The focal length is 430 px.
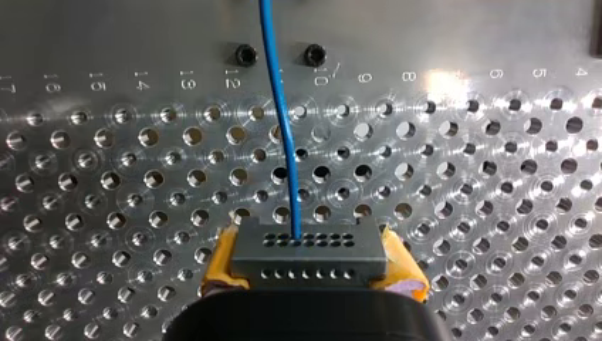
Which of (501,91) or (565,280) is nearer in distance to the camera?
(501,91)

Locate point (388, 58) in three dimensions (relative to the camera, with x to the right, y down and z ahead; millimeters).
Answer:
(39, -56, 193)

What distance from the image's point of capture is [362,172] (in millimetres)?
209

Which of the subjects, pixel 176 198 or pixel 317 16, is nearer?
pixel 317 16

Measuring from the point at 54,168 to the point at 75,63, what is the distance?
0.05m

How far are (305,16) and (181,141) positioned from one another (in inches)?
3.15

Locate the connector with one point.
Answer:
(308, 252)

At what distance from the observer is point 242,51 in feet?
0.61

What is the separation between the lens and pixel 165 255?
0.22m

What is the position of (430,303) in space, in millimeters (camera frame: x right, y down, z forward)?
(67, 63, 225)

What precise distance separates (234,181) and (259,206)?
0.056 ft

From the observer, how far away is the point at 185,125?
0.649 ft

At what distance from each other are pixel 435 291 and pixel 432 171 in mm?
65

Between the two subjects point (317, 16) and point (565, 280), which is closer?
point (317, 16)

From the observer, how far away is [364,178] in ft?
0.68

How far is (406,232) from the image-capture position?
215 millimetres

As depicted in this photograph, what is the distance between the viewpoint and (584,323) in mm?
231

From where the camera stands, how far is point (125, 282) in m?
0.22

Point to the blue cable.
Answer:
[284, 121]
